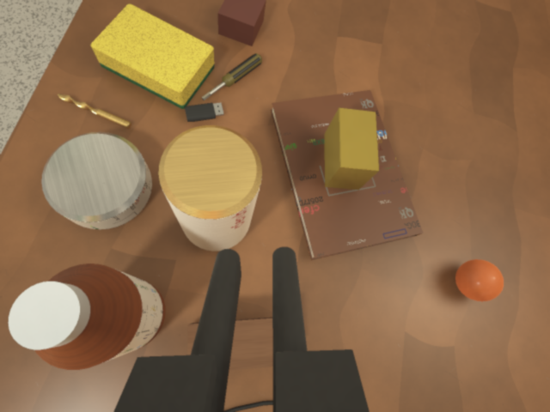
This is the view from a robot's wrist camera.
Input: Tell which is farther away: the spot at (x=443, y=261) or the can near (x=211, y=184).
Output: spot at (x=443, y=261)
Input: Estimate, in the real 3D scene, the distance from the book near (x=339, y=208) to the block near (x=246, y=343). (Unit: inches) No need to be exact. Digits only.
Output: 6
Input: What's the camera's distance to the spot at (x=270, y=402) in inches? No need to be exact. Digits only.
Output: 11
